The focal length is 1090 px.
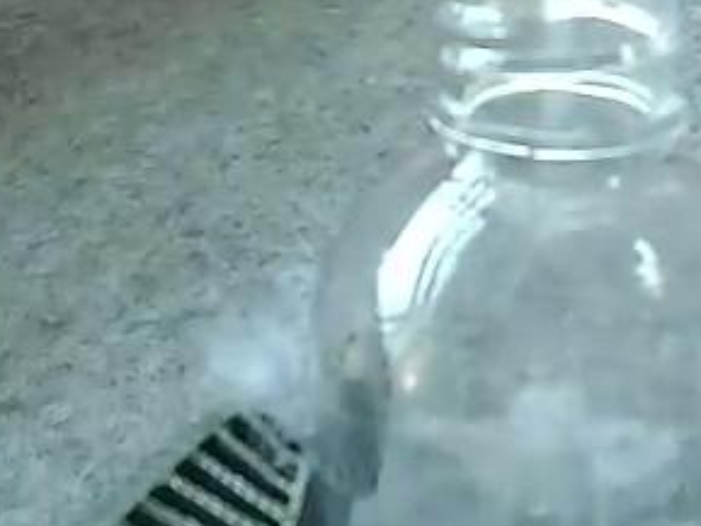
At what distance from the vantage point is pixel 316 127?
36.9 cm

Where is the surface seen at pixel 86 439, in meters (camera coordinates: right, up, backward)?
(-0.065, -0.043, -0.281)

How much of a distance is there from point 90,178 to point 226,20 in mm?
102

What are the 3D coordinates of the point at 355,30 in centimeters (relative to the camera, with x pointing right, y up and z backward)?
(0.2, 8.9, -41.3)

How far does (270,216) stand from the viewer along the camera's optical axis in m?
0.34

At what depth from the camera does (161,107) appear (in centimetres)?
39.3

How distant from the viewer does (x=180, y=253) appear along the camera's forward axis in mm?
331

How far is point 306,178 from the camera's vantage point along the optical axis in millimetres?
348

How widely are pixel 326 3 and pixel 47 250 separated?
0.16 m

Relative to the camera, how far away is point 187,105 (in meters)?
0.39

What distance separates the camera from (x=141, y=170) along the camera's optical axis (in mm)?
366

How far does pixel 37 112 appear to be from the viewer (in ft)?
1.33

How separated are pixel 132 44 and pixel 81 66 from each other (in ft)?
0.07
